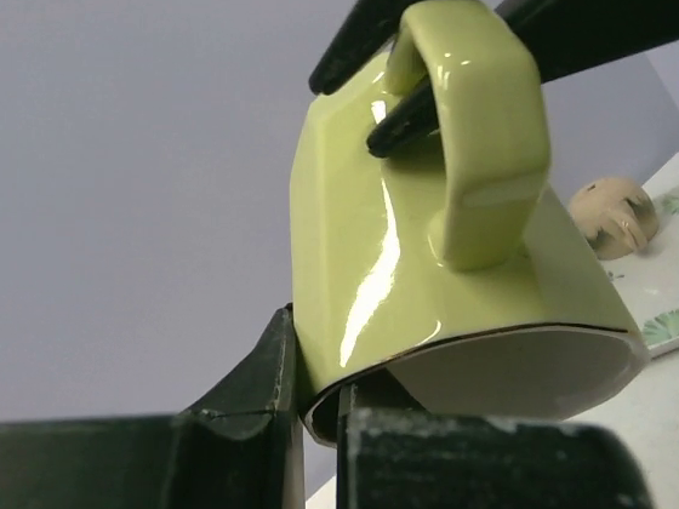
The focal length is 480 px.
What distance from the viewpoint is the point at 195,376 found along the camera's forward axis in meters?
0.619

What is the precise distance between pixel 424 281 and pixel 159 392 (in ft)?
1.955

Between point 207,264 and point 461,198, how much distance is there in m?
0.566

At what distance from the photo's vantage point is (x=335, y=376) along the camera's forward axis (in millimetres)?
97

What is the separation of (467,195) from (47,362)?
63.8 cm

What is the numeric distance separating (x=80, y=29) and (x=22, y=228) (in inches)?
9.33

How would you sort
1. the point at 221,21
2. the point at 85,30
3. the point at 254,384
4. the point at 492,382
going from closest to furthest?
1. the point at 254,384
2. the point at 492,382
3. the point at 85,30
4. the point at 221,21

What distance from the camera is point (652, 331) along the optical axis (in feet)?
1.566

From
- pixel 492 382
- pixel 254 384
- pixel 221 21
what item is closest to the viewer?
pixel 254 384

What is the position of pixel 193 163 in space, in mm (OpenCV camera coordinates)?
(-181, -114, 598)

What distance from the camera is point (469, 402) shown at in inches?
5.68

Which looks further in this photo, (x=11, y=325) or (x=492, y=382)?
(x=11, y=325)

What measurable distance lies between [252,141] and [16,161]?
0.270m

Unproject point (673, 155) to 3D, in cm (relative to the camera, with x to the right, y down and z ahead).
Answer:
(55.4, -16.4, 78.2)

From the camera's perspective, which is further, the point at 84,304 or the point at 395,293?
the point at 84,304

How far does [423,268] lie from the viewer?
0.319 feet

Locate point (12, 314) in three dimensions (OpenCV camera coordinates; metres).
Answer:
(-0.387, 0.071, 0.561)

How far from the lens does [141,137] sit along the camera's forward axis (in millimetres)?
578

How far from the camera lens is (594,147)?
2.446 ft

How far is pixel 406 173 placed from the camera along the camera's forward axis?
0.364ft

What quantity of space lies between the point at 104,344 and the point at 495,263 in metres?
0.601

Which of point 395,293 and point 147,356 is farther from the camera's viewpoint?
point 147,356

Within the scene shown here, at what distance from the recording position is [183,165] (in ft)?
1.952
